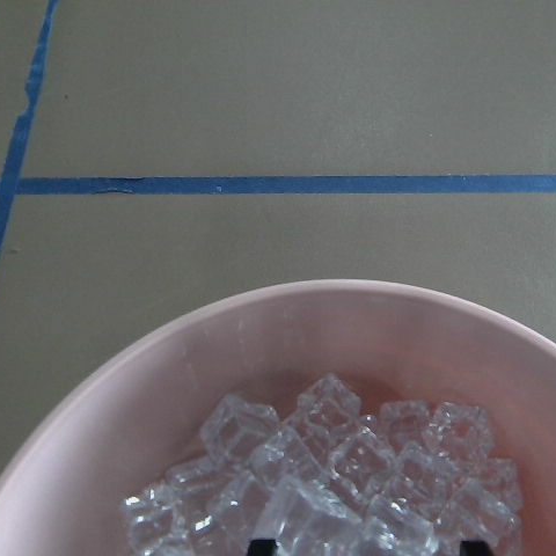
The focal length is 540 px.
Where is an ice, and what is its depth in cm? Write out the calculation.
Position in the image: (240, 425)
Edge pixels: (209, 455), (258, 404)
Span in pixels = √((258 - 209)² + (455 - 404)²) = 71 px
Physical span ≈ 2.5 cm
Distance = focal length × physical span / span in pixels = 540 × 2.5 / 71 = 19.0 cm
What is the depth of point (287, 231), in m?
0.273
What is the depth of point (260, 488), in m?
0.182
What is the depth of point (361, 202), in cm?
27.8
